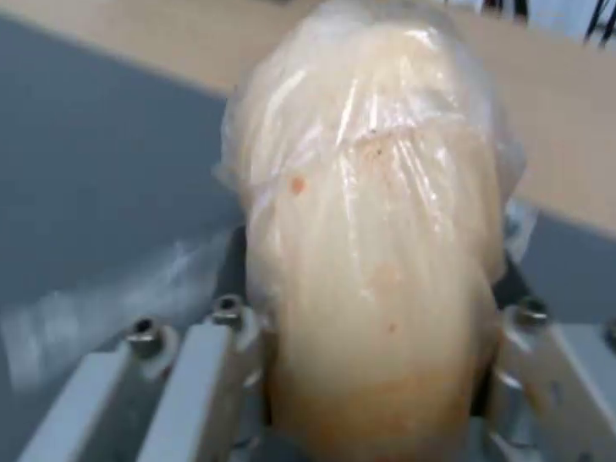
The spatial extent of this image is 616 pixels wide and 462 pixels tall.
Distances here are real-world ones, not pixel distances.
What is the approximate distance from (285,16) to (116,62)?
0.121 metres

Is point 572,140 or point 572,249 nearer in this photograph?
point 572,249

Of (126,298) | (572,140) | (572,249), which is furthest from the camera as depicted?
(572,140)

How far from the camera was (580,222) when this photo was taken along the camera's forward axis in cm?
17.9

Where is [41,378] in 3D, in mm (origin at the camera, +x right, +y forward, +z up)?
(-75, 118, -31)

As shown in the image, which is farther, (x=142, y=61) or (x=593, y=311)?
(x=142, y=61)

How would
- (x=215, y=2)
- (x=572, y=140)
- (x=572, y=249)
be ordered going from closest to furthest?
(x=572, y=249), (x=572, y=140), (x=215, y=2)

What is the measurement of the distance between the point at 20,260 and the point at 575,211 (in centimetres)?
22.4

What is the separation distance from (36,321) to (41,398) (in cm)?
2.2

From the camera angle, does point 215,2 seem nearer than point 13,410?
No

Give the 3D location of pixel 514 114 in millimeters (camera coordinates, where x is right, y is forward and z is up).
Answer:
(122, 236, 51)

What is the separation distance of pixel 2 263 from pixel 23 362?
35 mm

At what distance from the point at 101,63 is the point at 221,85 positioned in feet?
0.214

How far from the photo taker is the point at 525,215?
0.580ft

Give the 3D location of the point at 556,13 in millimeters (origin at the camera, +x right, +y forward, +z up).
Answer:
(1389, 2232, 915)

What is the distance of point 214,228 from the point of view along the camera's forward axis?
158 millimetres

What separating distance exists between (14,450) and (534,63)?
0.322 metres

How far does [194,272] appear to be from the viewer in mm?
144

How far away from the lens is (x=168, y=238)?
0.501 feet

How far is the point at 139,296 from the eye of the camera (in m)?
0.136

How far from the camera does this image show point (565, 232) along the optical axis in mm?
172

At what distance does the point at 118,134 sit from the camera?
189 mm

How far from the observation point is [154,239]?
152mm
